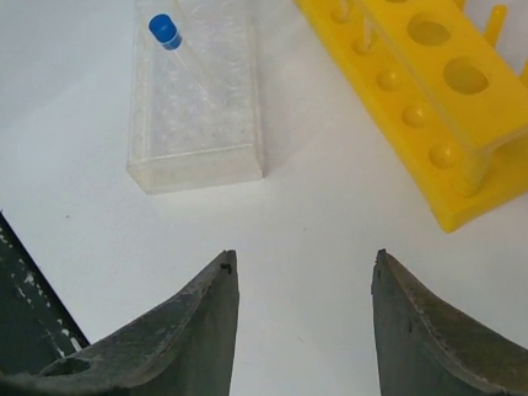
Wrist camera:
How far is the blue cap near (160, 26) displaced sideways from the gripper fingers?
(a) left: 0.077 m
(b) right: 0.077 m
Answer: a
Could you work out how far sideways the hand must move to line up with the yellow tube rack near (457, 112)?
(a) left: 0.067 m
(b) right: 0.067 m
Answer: b
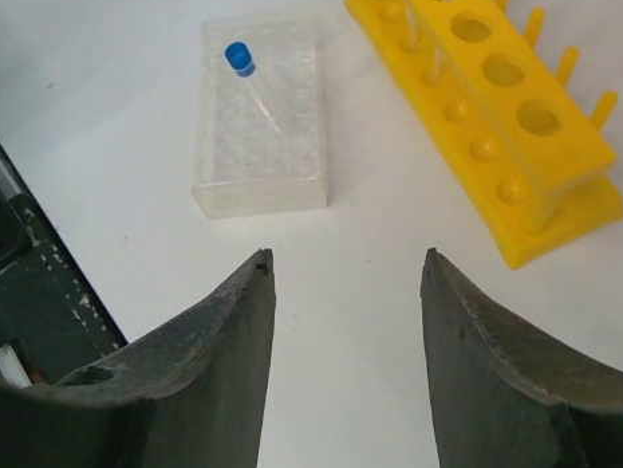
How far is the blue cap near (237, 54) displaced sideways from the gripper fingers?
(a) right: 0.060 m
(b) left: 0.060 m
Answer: b
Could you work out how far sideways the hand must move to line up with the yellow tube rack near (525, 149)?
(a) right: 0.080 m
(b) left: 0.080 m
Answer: a
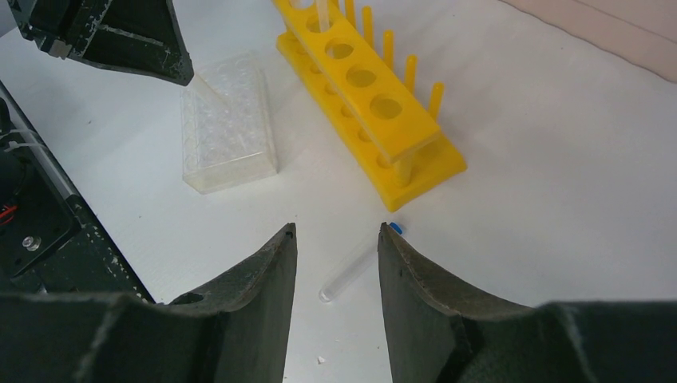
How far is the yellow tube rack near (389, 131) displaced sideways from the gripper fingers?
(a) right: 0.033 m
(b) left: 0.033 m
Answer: a
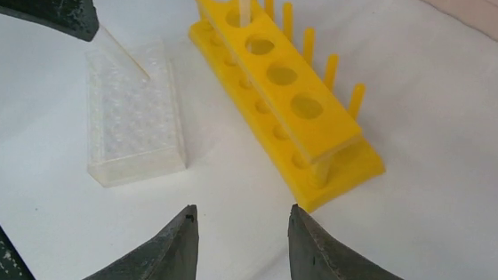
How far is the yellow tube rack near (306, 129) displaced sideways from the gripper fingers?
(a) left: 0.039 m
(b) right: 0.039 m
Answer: b
